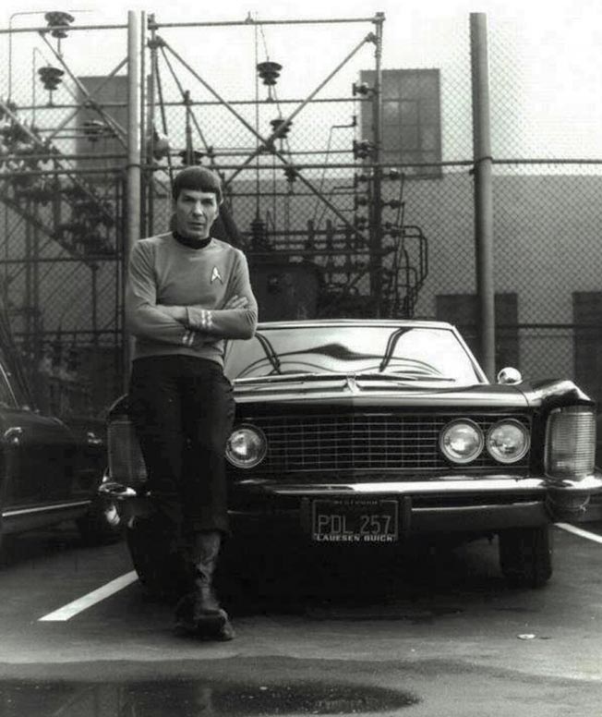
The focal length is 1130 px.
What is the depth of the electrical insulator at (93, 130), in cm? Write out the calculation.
Edges: (93, 119), (93, 142)
Real size ≈ 27.9 cm
Size in pixels = 142 − 119 = 23 px
Distance = focal length × real size ÷ size in pixels = 1130 × 27.9 ÷ 23 = 1370.7 cm
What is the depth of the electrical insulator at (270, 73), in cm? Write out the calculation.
Edges: (269, 60), (269, 87)
Real size ≈ 28.8 cm
Size in pixels = 87 − 60 = 27 px
Distance = focal length × real size ÷ size in pixels = 1130 × 28.8 ÷ 27 = 1205.3 cm
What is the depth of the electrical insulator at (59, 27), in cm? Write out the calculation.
Edges: (44, 18), (74, 18)
Real size ≈ 31.1 cm
Size in pixels = 74 − 44 = 30 px
Distance = focal length × real size ÷ size in pixels = 1130 × 31.1 ÷ 30 = 1171.4 cm
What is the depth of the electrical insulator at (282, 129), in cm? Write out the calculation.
Edges: (270, 124), (292, 124)
Real size ≈ 22.5 cm
Size in pixels = 292 − 270 = 22 px
Distance = focal length × real size ÷ size in pixels = 1130 × 22.5 ÷ 22 = 1155.7 cm
